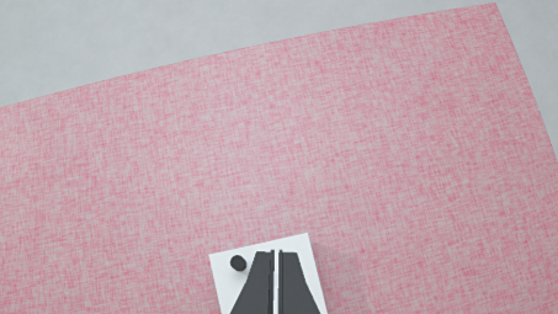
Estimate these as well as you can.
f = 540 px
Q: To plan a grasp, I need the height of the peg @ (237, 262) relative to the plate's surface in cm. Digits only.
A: 2.4
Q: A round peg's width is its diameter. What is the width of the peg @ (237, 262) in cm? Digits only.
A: 1.3
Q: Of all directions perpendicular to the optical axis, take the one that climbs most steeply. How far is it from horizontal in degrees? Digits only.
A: 16
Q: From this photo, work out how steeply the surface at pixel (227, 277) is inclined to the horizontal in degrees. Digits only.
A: 0
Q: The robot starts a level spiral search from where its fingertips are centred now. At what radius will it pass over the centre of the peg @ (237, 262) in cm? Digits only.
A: 4.2
